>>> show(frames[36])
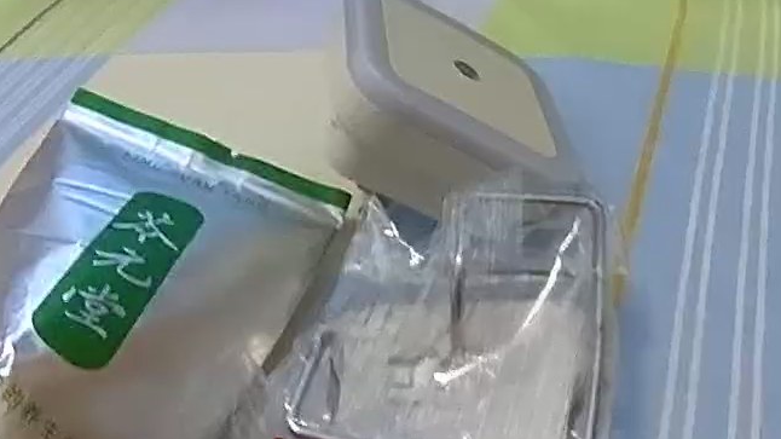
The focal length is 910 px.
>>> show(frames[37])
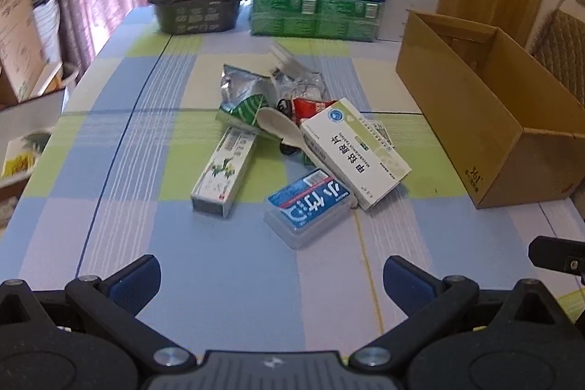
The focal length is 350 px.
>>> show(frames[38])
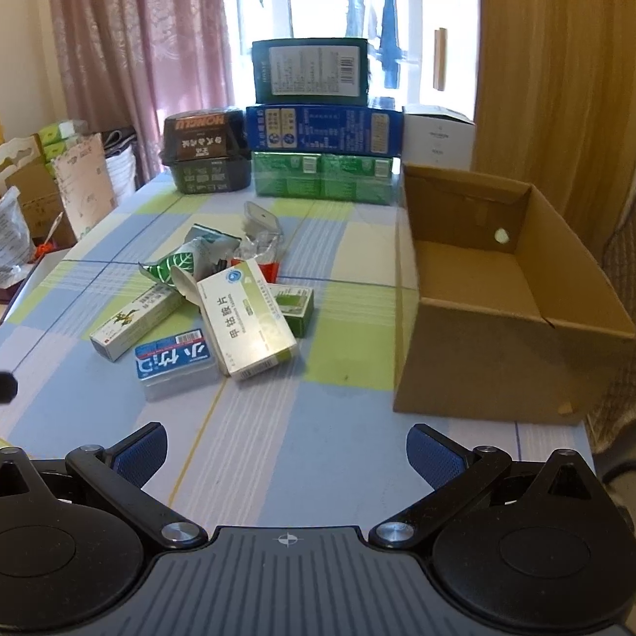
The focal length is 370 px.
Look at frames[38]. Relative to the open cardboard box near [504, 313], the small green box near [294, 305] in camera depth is farther.
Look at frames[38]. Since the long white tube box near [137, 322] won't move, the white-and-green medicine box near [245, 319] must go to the left in the image to meet it.
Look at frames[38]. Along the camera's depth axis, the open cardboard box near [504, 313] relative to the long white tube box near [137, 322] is closer.
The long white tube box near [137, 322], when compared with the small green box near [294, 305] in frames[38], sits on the left.
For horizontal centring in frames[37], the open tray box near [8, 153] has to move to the right.
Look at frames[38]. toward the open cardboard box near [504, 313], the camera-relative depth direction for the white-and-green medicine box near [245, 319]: closer
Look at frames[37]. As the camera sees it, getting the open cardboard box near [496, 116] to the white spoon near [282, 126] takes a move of 9.5 in to the left, 0.4 in down and 2.9 in forward.
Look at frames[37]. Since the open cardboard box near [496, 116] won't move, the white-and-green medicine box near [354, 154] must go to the right in the image to meet it.
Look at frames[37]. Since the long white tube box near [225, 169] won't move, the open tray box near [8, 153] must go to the right in the image to meet it.
